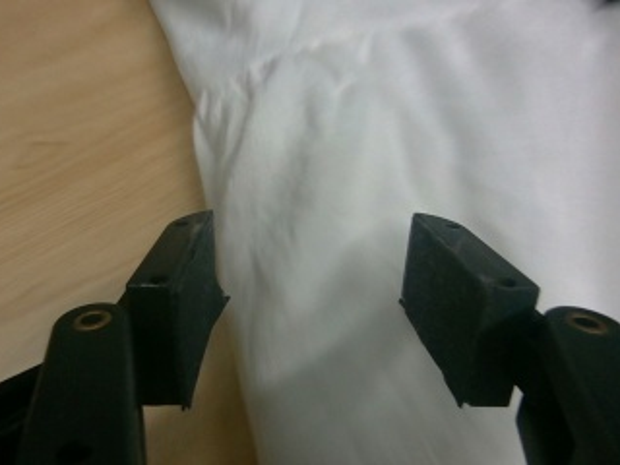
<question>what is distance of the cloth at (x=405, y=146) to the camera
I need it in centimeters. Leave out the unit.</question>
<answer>19.0</answer>
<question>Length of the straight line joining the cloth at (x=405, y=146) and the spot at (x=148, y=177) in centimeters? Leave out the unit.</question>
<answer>11.1</answer>
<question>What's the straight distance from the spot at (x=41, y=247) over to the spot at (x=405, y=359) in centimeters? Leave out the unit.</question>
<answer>13.1</answer>
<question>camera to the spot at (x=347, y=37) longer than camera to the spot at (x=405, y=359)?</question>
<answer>yes</answer>
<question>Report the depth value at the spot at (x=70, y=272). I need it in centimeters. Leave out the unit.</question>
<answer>14.0</answer>
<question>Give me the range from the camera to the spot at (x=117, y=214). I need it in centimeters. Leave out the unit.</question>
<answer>15.4</answer>
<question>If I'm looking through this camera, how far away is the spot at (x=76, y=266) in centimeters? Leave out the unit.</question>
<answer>14.2</answer>
